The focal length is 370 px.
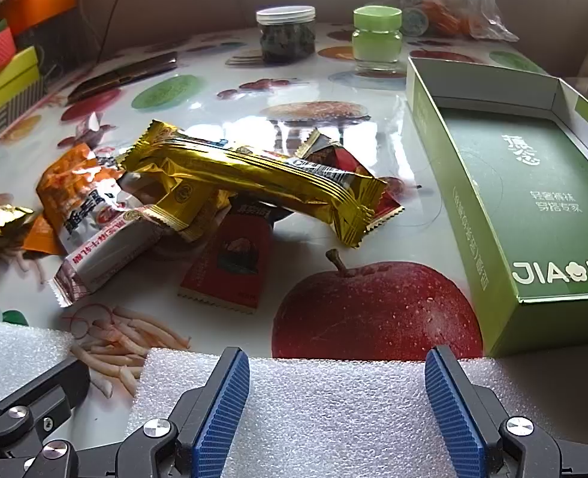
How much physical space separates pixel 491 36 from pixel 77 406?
60.9 centimetres

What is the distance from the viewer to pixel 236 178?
165mm

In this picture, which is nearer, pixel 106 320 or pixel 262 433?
pixel 262 433

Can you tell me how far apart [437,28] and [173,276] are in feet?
1.753

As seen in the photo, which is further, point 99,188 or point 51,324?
point 99,188

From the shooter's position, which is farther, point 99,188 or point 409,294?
point 99,188

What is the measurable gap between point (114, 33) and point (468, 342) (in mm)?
802

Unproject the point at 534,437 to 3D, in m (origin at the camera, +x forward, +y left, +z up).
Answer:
(0.059, -0.051, -0.043)

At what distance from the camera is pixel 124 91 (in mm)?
399

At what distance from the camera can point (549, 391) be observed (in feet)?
0.333

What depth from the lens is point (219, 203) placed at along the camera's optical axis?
188 mm

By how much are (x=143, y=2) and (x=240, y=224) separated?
68.1cm

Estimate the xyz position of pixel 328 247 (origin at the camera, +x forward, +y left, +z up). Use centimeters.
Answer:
(17.3, -1.6, -0.4)

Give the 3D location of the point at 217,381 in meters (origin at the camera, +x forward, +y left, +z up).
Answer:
(0.095, 0.022, -0.038)

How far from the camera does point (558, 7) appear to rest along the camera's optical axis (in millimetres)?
482

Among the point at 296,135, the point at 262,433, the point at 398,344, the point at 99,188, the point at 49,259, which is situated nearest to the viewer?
the point at 262,433

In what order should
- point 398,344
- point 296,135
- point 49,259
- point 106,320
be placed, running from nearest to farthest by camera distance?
point 398,344, point 106,320, point 49,259, point 296,135

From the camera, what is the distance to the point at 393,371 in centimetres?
12.0

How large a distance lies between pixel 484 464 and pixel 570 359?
8.4 centimetres

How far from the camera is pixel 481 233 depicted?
0.130 metres

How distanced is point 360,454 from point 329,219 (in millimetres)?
95

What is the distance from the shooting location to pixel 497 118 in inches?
10.05

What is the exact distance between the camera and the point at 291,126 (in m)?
0.265
